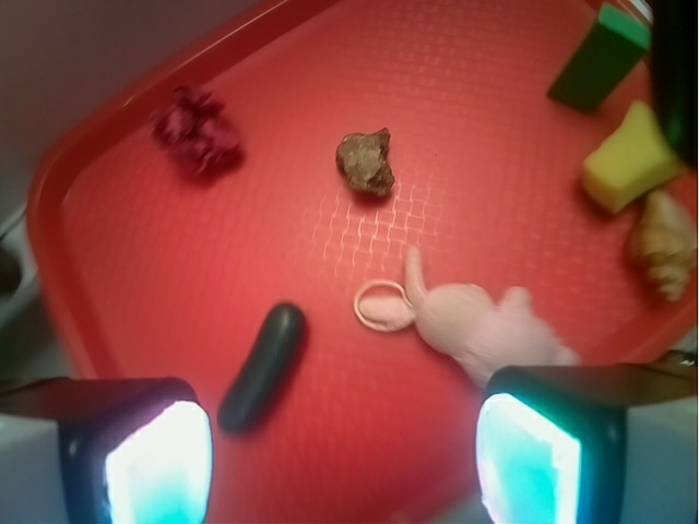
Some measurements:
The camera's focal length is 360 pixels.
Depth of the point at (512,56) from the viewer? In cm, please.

I'd say 21.4 cm.

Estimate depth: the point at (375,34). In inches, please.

The point at (375,34) sits about 8.9 in away.

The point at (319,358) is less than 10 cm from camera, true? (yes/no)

No

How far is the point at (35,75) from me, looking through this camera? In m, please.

Around 0.212 m.

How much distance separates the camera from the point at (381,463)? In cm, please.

18.7 cm or so.

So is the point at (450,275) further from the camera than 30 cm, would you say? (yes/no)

No

